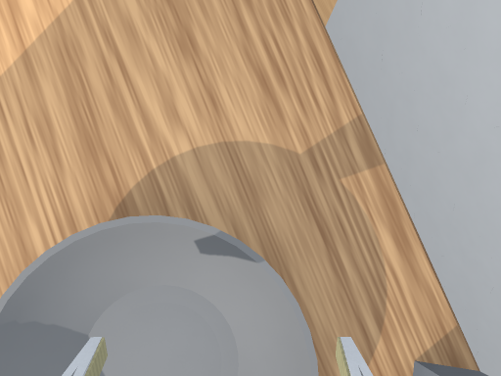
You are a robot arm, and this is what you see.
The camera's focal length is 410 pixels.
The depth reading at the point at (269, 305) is 19 centimetres.
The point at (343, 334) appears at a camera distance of 21 centimetres.
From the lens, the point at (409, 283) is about 22 centimetres away.
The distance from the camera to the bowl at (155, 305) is 21 centimetres.
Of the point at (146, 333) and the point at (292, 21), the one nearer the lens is the point at (146, 333).
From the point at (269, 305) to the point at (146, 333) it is 6 centimetres.
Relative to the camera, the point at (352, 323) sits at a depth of 21 centimetres.
